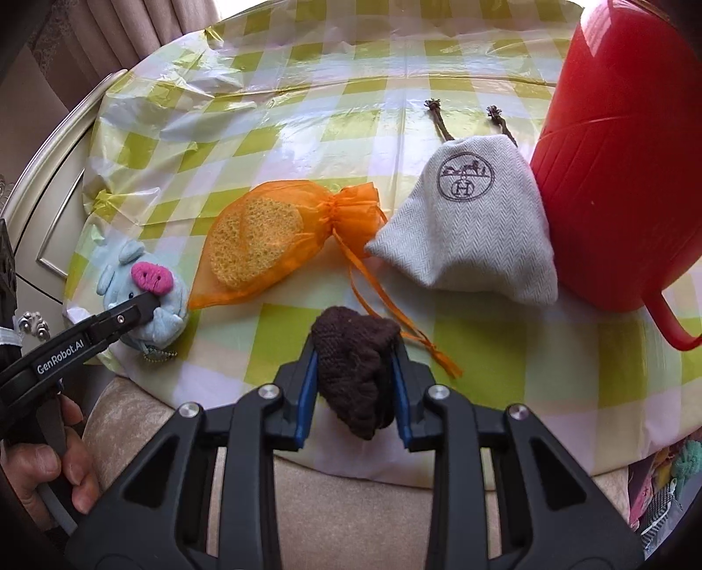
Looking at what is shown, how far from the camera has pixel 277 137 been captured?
0.883 feet

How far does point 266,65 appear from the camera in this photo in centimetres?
34.2

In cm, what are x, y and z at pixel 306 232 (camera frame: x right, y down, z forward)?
(-3.0, -2.4, 16.1)

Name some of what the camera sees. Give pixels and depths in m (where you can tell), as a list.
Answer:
- plush pig [119,272]
- orange mesh bag [259,246]
- grey drawstring pouch [469,224]: 0.123 m
- red plastic bucket [614,176]

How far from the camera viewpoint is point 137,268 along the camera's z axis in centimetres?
14.9

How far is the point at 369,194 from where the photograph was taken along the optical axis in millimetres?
162

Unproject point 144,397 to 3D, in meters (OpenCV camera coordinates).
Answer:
(-0.178, 0.106, 0.155)

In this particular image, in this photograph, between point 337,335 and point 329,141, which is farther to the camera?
point 329,141

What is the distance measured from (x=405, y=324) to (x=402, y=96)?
0.852 feet

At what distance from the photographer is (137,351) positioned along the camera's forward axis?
176 mm

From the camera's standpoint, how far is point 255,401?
73 millimetres

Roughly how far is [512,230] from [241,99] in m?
0.42

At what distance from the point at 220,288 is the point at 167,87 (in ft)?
1.28

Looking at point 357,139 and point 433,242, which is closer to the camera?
point 433,242

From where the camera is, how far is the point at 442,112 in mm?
234

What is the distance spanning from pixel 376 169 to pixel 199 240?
170mm

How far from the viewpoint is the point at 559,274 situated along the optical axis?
0.13 meters
